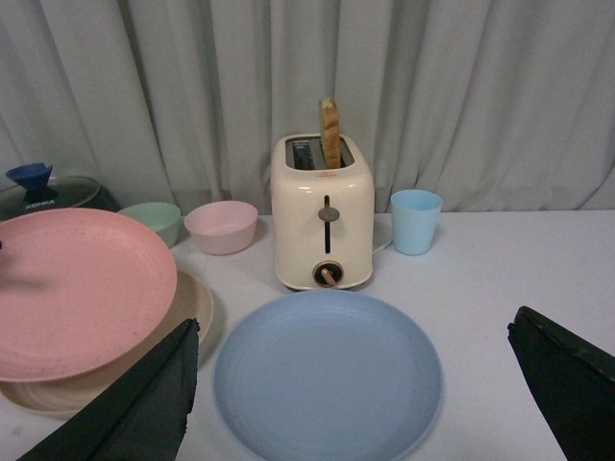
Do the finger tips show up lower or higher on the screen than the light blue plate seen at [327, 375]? higher
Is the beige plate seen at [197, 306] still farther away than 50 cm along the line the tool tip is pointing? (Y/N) N
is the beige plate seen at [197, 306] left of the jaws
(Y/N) Y
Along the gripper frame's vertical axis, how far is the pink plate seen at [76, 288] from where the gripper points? 19.1 cm down
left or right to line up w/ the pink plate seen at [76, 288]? left
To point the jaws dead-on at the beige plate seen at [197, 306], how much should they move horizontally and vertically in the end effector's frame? 15.0 cm left; 25.3 cm down
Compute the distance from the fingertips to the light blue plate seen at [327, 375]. 32.4 cm
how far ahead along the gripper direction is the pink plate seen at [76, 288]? 25.6 cm
